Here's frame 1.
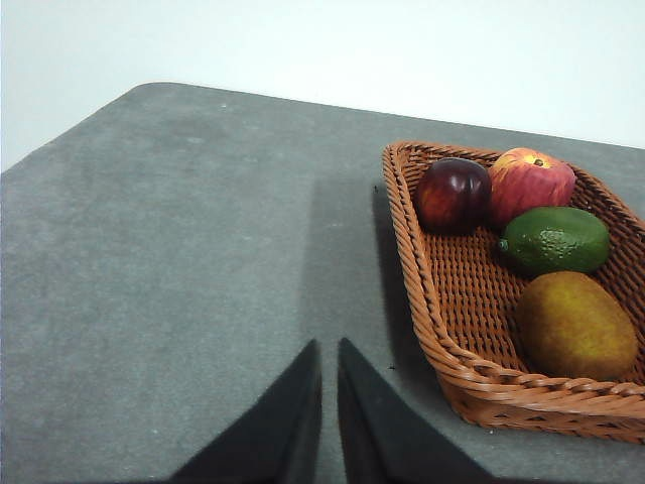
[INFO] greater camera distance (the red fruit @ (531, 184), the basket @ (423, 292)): the red fruit
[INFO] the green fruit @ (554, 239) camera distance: 32.8 centimetres
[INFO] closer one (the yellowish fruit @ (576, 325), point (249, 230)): the yellowish fruit @ (576, 325)
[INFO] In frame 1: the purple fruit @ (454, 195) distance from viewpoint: 36.6 centimetres
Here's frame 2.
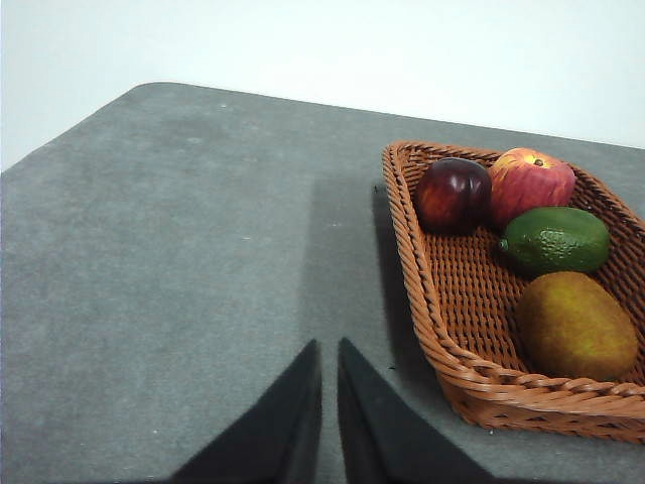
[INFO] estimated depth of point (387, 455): 7.2 centimetres
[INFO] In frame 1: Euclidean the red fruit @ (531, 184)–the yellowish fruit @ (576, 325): 14.9 centimetres
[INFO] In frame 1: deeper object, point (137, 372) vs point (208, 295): point (208, 295)
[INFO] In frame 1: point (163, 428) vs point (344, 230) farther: point (344, 230)
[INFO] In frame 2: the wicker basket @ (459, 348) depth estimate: 20.4 centimetres
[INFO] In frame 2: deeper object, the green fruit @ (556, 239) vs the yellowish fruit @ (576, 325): the green fruit
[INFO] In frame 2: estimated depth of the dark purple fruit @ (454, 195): 36.5 centimetres
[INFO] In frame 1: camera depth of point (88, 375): 23.9 centimetres
